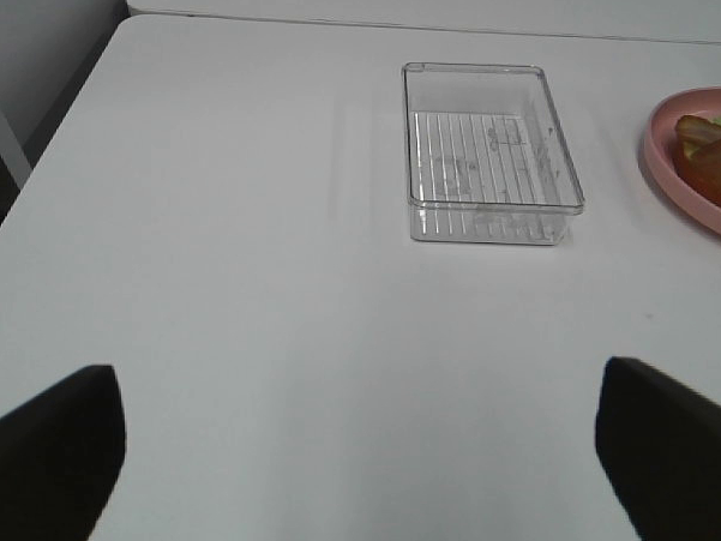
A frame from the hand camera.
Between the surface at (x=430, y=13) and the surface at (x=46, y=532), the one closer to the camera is the surface at (x=46, y=532).
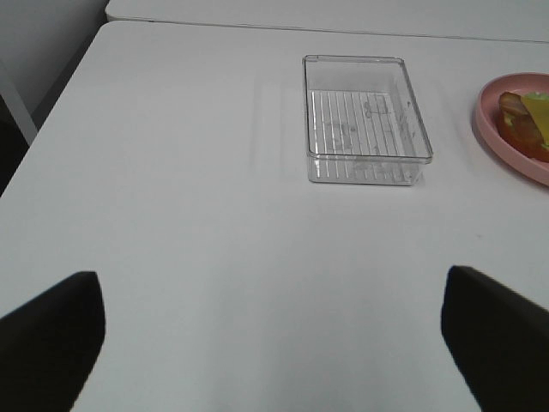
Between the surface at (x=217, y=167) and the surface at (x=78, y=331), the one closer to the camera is the surface at (x=78, y=331).
